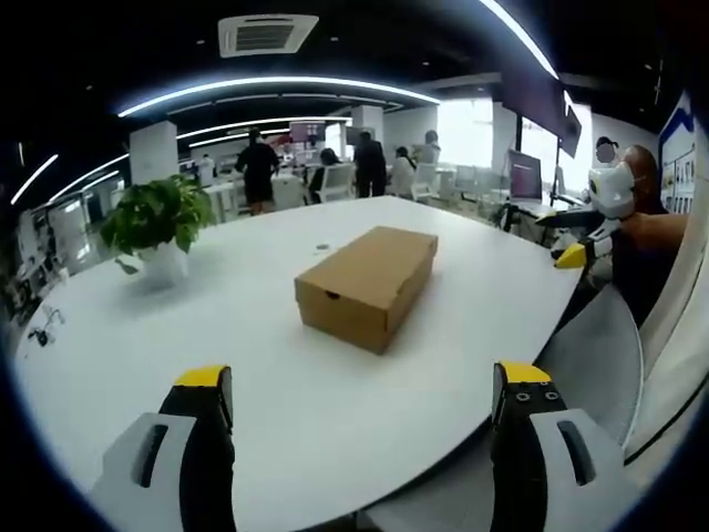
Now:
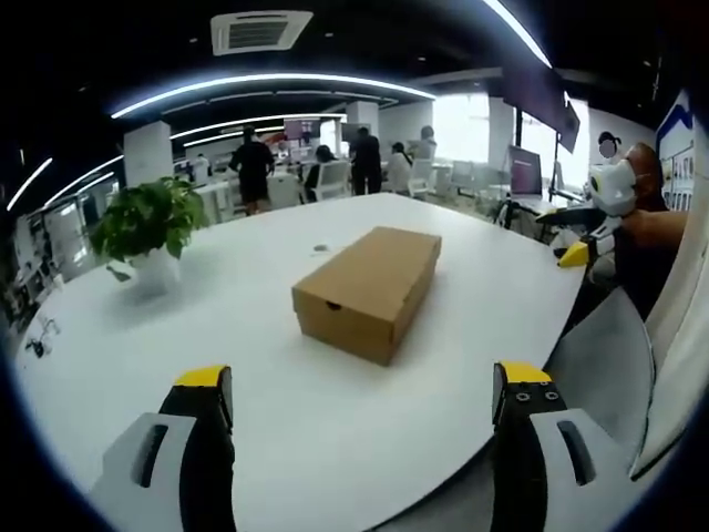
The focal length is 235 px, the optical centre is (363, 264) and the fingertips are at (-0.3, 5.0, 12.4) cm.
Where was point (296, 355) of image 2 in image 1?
[297, 344]
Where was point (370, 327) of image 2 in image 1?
[366, 317]
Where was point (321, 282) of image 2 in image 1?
[322, 274]
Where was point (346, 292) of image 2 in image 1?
[344, 284]
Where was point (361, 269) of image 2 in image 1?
[360, 264]
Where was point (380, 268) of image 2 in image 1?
[378, 263]
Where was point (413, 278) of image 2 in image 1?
[409, 272]
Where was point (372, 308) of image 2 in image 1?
[368, 298]
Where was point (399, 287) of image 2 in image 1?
[394, 280]
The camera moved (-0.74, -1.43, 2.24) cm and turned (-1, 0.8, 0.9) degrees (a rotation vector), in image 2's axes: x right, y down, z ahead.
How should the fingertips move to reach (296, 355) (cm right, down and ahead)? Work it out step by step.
In image 1: (297, 344)
Lens distortion: too large to triangulate
Estimated depth ≈ 32.3 cm
Right of the camera ≈ -10.1 cm
Down from the camera ≈ 13.7 cm
Offset = (right, down, depth) - fingertips = (-10.1, 13.7, 32.3) - (-0.3, 5.0, 12.4) = (-9.8, 8.7, 19.9) cm
Between the fingers? no
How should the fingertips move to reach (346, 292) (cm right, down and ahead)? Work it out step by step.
In image 1: (344, 284)
Lens distortion: too large to triangulate
Estimated depth ≈ 31.3 cm
Right of the camera = (x - centre x) · depth / focal length = (346 - 363) · 31.3 / 235 = -2.3 cm
Down from the camera = (y - centre y) · depth / focal length = (292 - 264) · 31.3 / 235 = 3.7 cm
Offset = (right, down, depth) - fingertips = (-2.3, 3.7, 31.3) - (-0.3, 5.0, 12.4) = (-2.0, -1.3, 18.9) cm
Between the fingers? no
